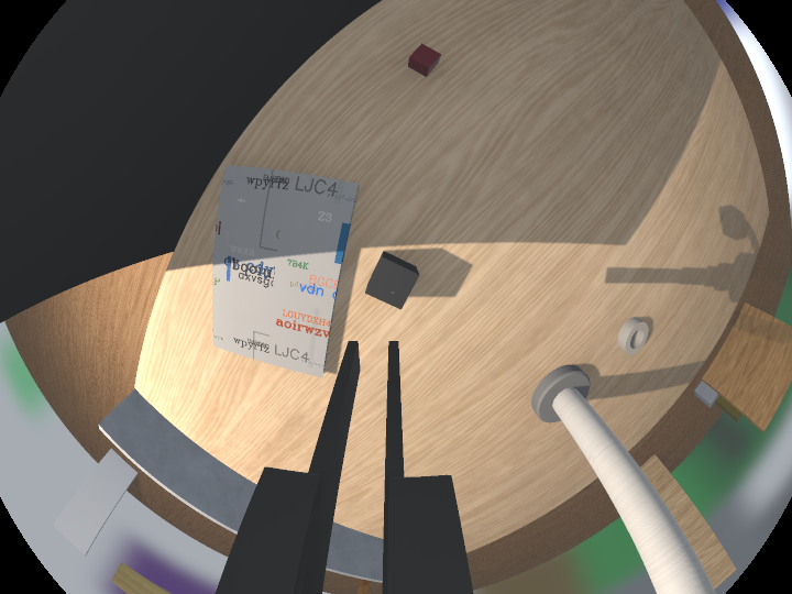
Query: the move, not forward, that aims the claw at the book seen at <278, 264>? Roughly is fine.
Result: 10 centimeters to the left, then 2 centimeters up.
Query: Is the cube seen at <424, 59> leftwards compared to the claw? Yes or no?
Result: No.
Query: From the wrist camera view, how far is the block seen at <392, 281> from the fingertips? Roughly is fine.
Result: 11 centimeters.
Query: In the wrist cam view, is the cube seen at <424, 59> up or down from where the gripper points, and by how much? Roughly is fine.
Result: 22 centimeters up.
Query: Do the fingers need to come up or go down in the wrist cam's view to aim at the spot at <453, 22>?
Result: Up.
